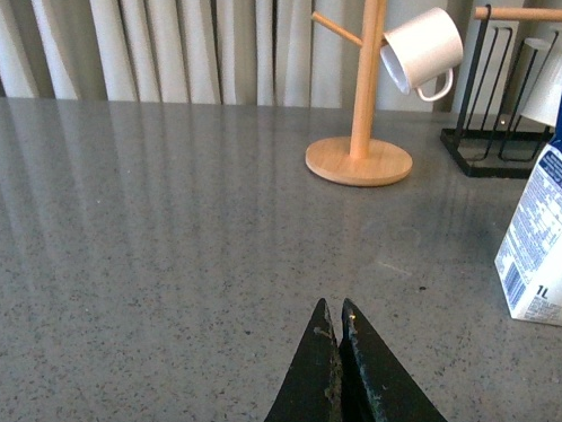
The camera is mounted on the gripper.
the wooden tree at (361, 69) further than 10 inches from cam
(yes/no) Yes
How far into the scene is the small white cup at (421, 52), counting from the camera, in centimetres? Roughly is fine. 45 centimetres
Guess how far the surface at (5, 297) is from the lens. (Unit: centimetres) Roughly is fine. 32 centimetres
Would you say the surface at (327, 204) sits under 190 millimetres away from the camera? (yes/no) No
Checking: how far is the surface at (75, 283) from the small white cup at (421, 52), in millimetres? 385 millimetres
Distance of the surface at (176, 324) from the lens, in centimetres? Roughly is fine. 30 centimetres
